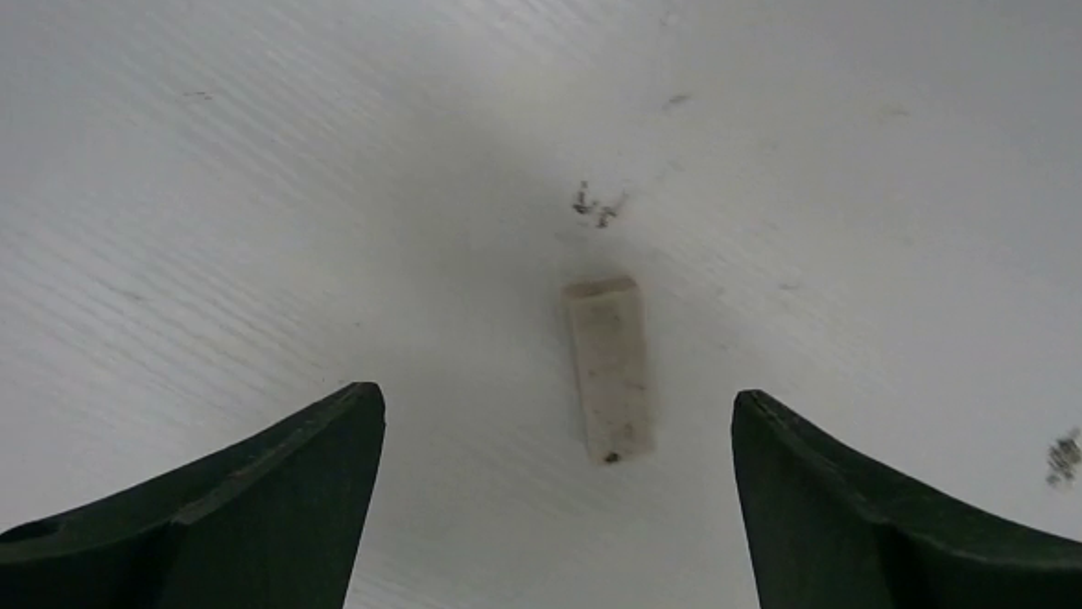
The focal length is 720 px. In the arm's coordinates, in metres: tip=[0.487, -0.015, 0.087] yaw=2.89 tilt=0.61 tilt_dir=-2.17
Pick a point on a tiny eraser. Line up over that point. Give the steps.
Tiny eraser: at (607, 316)
Spot straight below the gripper: (512, 312)
Error right in the picture ≈ 0.026 m
Error up in the picture ≈ 0.000 m
Picture right, in the arm's axes = (cos(yaw), sin(yaw)) = (cos(2.89), sin(2.89)) = (-0.969, 0.249)
Picture up, in the arm's axes = (-sin(yaw), cos(yaw)) = (-0.249, -0.969)
Move = error right × picture right + error up × picture up = 0.026 × (-0.969, 0.249) + 0.000 × (-0.249, -0.969) = (-0.025, 0.006) m
Goal = tip + move = (0.487, -0.015) + (-0.025, 0.006) = (0.462, -0.009) m
Length of the move = √((-0.025)² + 0.006²) = 0.026 m
Lined up before the move (within 0.02 m)? 0.026 ≥ 0.02, so no
